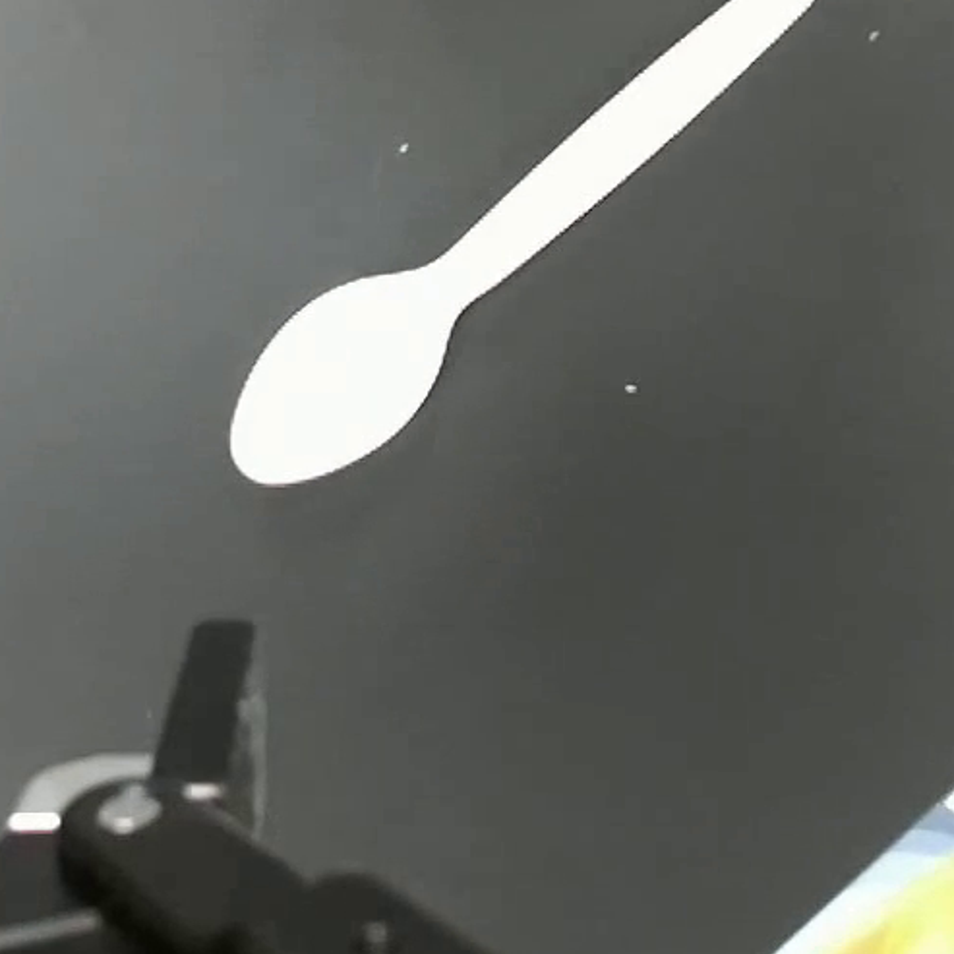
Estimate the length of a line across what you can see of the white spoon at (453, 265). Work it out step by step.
Real size ≈ 12.6 cm
Edge pixels: (244, 475), (678, 41)
Apparent size = √((678 - 244)² + (475 - 41)²) = 614 px
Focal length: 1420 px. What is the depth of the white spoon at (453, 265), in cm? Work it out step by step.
Depth = focal length × real size / apparent size = 1420 × 12.6 / 614 = 29.1 cm
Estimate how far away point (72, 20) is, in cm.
27.6
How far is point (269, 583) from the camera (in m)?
0.32
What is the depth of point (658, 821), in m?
0.34
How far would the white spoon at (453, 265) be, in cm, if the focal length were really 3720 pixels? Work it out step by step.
Depth = focal length × real size / apparent size = 3720 × 12.6 / 614 = 76.3 cm
